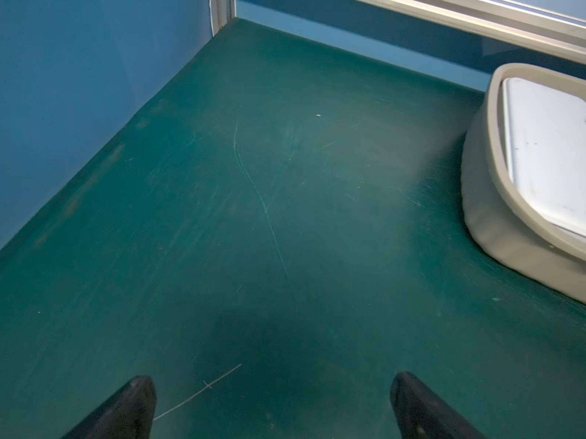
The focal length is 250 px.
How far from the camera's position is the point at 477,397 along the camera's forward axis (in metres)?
0.17

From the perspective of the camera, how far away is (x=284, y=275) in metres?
0.19

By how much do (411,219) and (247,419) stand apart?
0.20m

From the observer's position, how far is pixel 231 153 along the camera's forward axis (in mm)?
252

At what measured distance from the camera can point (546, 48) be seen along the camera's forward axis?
0.34 meters

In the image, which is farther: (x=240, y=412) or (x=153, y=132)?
(x=153, y=132)

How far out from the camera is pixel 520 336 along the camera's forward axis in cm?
20.1

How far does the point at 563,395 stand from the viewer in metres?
0.18

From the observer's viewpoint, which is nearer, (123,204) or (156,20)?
(123,204)

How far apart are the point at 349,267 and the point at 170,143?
8.27 inches

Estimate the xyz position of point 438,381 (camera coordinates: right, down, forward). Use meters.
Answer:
(0.100, 0.105, 0.173)

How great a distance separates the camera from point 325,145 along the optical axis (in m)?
0.28

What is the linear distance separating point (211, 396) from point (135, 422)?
7.8cm

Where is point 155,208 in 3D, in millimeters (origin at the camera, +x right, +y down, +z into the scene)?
(-121, -9, 208)

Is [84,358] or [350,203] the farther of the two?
[350,203]

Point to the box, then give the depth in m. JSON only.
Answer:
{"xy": [498, 159], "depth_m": 0.213}

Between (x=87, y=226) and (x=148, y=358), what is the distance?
0.387 ft

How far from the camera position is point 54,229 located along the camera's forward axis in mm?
186
